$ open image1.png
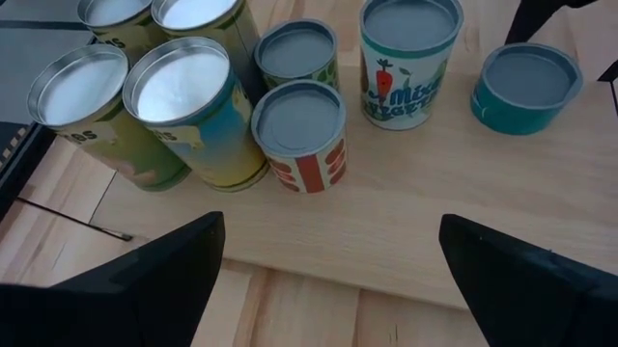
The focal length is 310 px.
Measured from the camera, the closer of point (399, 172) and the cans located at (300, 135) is the cans located at (300, 135).
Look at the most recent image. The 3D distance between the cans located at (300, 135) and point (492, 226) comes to 14.7 centimetres.
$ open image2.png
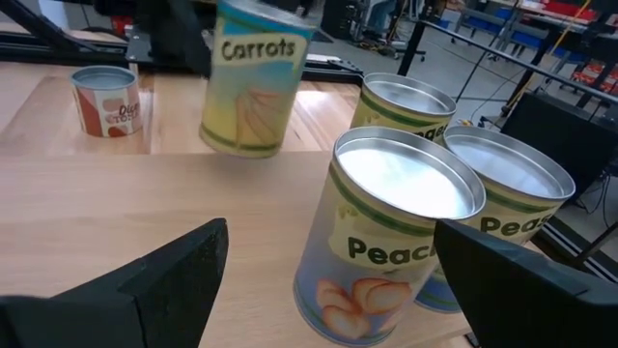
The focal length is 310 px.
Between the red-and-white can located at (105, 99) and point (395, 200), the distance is 32.8 centimetres.
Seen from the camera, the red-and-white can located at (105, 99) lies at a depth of 32.0 centimetres.
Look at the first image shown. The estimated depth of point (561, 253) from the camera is 20.1 centimetres.
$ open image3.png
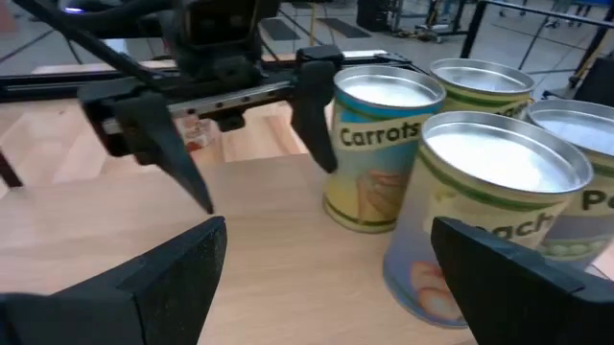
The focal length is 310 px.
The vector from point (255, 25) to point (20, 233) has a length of 21.9 centimetres.
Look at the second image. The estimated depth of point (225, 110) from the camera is 23.4 centimetres.
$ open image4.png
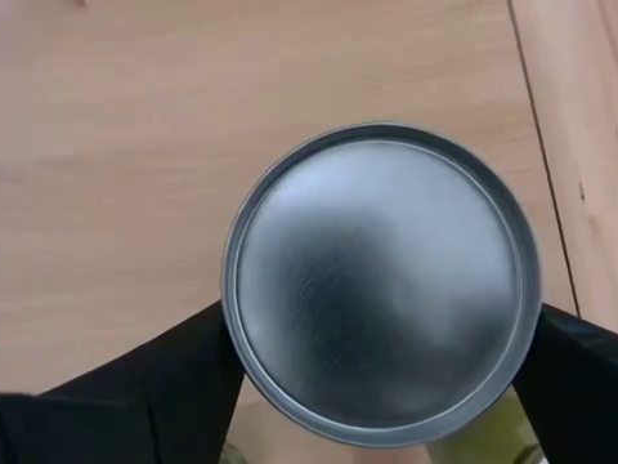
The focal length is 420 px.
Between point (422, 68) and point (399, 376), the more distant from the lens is point (422, 68).
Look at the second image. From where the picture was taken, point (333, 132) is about 46.7 centimetres away.
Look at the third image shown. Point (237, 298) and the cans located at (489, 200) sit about 14.4 centimetres from each other.
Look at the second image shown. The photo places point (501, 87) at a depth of 348.0 centimetres.
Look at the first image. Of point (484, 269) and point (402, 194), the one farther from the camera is point (402, 194).
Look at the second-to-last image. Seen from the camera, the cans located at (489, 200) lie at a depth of 11.3 centimetres.
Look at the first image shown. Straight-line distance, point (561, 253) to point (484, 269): 16.6 centimetres.
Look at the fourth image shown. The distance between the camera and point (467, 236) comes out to 9.3 centimetres.
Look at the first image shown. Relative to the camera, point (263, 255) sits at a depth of 22.8 centimetres.
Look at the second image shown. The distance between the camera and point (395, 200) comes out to 11.6 centimetres.
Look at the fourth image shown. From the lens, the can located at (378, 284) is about 9.2 centimetres away.
